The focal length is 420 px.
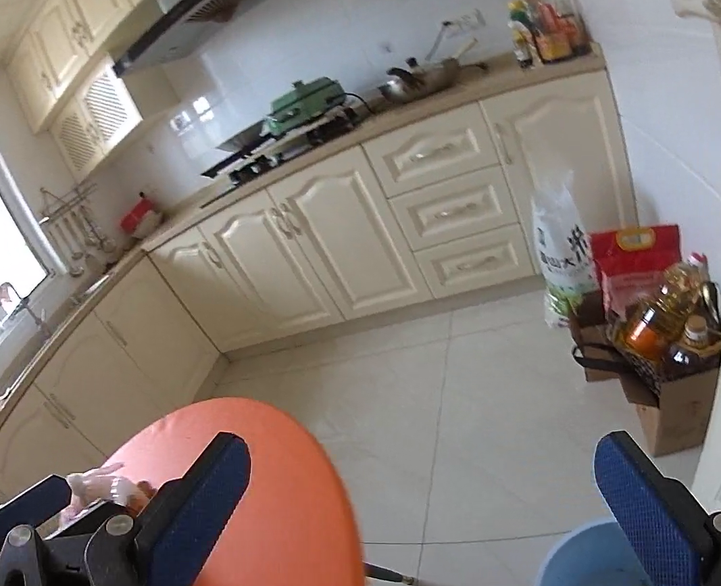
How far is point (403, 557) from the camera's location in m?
0.913

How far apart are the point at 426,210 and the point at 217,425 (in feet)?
3.641

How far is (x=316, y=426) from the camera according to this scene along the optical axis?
4.852 ft

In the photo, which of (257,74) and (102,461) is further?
(257,74)

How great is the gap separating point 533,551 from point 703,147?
94.0cm

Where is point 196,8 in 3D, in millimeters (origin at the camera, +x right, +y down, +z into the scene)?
(-666, -1083, 1234)

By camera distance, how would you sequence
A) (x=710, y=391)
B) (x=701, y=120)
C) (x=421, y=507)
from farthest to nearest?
(x=421, y=507)
(x=710, y=391)
(x=701, y=120)

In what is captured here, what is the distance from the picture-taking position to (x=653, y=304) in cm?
75.2

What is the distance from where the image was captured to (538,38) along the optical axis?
103.6 centimetres

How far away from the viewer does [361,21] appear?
1.545 m

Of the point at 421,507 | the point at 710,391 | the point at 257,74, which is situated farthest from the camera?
the point at 257,74

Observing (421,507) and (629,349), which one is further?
(421,507)

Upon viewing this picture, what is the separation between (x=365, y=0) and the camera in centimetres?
148.0

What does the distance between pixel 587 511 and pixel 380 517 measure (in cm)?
56.3

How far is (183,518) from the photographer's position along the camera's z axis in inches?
3.12

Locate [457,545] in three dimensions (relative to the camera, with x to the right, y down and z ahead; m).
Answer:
(0.223, 0.623, 0.871)

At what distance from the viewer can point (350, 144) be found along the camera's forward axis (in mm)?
1340

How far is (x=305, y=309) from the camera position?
183.5 cm

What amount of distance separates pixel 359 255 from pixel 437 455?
2.637ft

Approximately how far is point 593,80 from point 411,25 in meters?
0.864

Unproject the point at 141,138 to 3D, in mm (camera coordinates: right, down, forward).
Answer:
(-1348, -929, 2151)

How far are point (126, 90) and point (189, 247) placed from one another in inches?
35.61

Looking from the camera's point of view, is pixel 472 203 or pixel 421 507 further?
pixel 472 203
